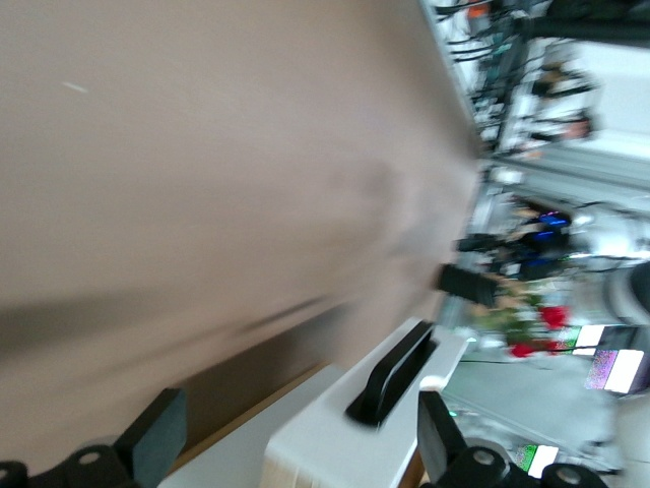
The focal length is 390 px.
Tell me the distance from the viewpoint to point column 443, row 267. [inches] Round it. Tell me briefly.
Maybe 51 inches.
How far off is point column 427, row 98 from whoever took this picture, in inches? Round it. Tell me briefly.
27 inches from the camera.
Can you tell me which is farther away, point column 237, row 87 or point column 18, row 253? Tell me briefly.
That's point column 237, row 87.
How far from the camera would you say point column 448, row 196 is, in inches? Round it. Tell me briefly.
It's about 42 inches away.
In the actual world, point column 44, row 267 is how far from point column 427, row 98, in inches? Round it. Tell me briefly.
25 inches or so.
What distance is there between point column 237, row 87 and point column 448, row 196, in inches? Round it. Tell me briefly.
I get 35 inches.
